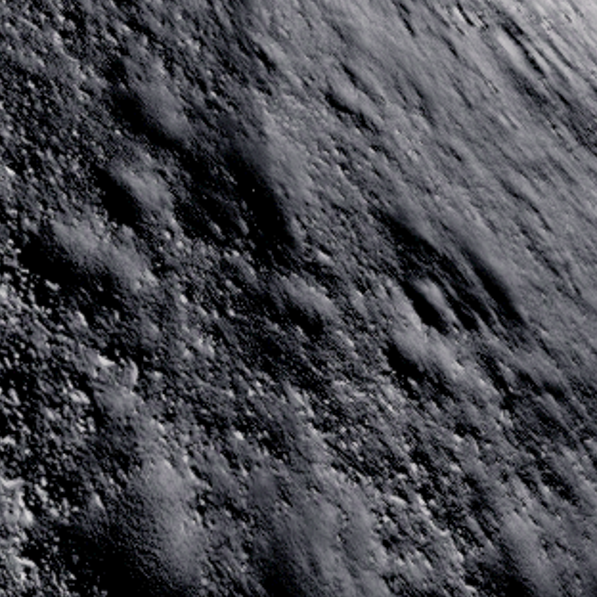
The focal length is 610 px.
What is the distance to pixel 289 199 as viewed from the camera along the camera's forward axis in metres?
7.36

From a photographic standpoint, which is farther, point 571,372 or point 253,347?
point 571,372

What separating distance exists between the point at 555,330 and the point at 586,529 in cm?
302

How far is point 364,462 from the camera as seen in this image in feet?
20.4

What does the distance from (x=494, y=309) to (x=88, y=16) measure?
21.8ft

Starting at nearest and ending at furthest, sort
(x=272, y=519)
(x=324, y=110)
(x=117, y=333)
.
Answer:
(x=117, y=333) → (x=272, y=519) → (x=324, y=110)

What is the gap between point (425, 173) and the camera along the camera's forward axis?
32.6 ft

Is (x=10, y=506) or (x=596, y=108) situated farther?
(x=596, y=108)

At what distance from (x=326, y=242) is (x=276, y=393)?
2.25 m

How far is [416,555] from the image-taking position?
611 cm

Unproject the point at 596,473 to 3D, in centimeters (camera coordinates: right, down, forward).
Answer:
(354, 202, 865)

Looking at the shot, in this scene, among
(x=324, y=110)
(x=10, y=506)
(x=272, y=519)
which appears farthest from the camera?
(x=324, y=110)

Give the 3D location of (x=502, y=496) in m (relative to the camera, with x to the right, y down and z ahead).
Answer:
(2.05, 1.98, 7.27)

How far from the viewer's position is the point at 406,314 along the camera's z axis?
7.74m

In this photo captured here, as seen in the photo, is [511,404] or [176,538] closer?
[176,538]

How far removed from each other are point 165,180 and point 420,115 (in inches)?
246

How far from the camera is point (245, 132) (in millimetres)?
7413

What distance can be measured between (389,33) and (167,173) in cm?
758

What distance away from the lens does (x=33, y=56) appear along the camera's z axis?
5502mm

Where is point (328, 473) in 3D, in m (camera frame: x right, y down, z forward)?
(0.21, 1.49, 5.88)

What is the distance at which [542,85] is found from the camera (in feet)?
51.3

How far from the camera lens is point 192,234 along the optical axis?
5.99 meters

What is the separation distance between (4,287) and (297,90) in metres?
5.64
